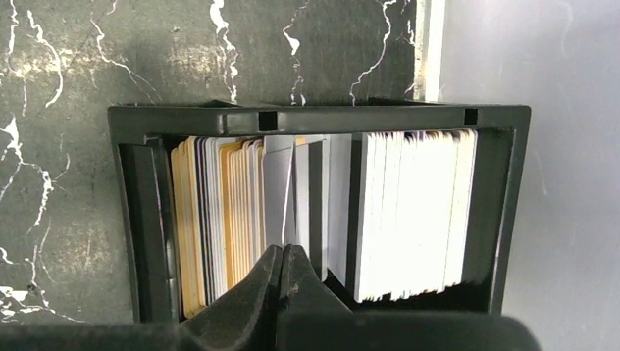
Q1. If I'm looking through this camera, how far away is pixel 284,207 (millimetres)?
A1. Approximately 218 mm.

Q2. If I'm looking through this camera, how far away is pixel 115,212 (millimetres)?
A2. Approximately 215 mm.

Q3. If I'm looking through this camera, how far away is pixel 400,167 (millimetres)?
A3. Approximately 201 mm.

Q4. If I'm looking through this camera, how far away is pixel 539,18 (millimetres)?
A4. Approximately 226 mm.

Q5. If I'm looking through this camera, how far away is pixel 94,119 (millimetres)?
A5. Approximately 203 mm.

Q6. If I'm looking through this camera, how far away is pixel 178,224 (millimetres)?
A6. Approximately 190 mm.

